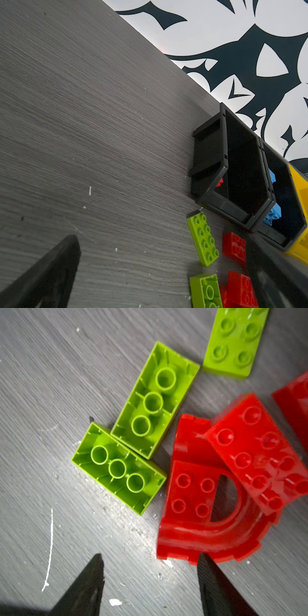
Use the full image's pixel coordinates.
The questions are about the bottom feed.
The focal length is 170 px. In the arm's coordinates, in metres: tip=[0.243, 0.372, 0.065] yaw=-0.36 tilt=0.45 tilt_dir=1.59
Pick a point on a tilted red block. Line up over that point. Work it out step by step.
Tilted red block: pixel (260, 451)
Going straight down, the gripper lands at: (159, 532)
Gap right in the image: about 0.059 m
Gap up in the image: about 0.055 m
Image right, in the arm's axes = (cos(yaw), sin(yaw)) = (cos(-0.36), sin(-0.36)) = (0.936, -0.352)
Image up, in the arm's axes = (-sin(yaw), cos(yaw)) = (0.352, 0.936)
Move = gap right * image right + gap up * image up = 0.059 * (0.936, -0.352) + 0.055 * (0.352, 0.936) = (0.075, 0.031) m
Target = tip + move = (0.243, 0.372) + (0.075, 0.031) = (0.318, 0.403) m
Distance to move = sqrt(0.075^2 + 0.031^2) = 0.081 m
Lined up to begin with (within 0.02 m)? 0.081 >= 0.02, so no
